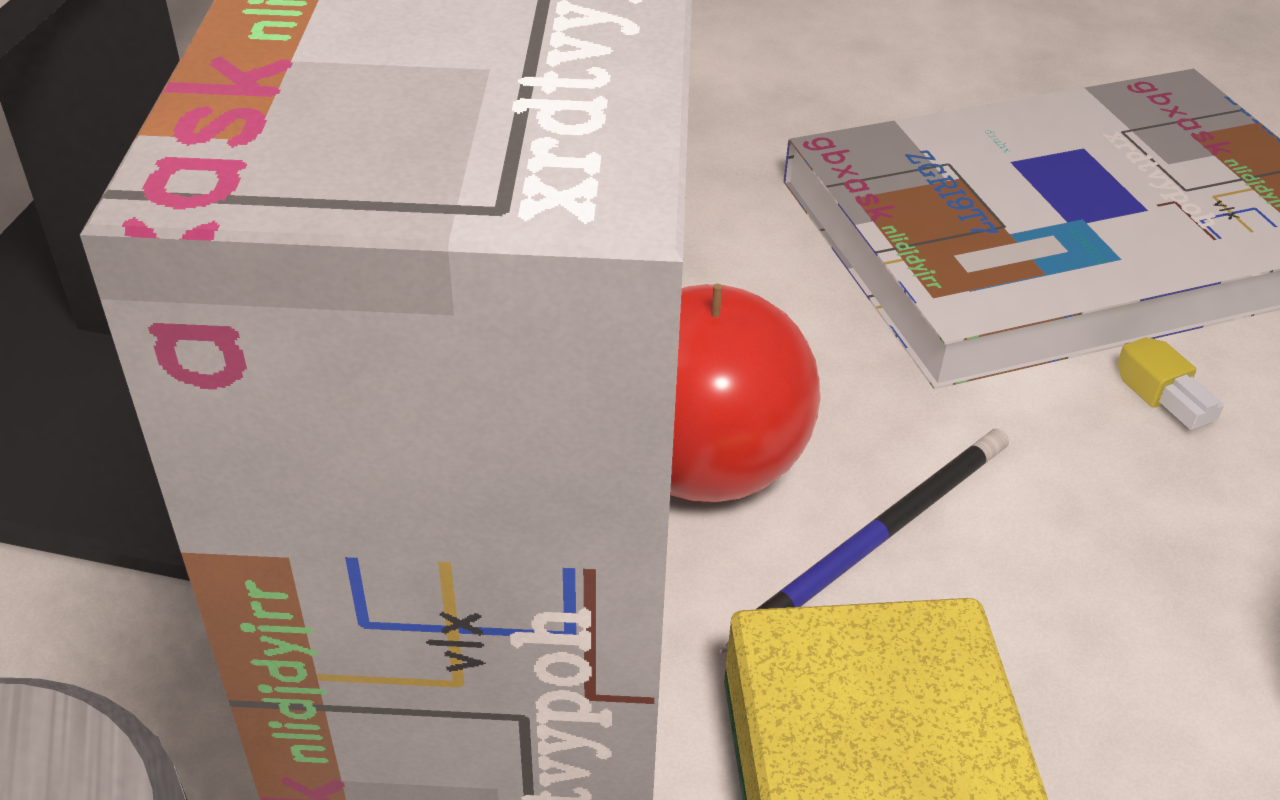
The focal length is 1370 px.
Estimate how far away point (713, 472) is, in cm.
38.1
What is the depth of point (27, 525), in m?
0.387
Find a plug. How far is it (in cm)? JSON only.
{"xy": [1167, 381], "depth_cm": 44.0}
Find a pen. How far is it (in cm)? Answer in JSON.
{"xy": [887, 524], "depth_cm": 39.9}
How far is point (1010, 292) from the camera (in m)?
0.457
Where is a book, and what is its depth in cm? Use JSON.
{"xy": [1051, 221], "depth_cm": 48.7}
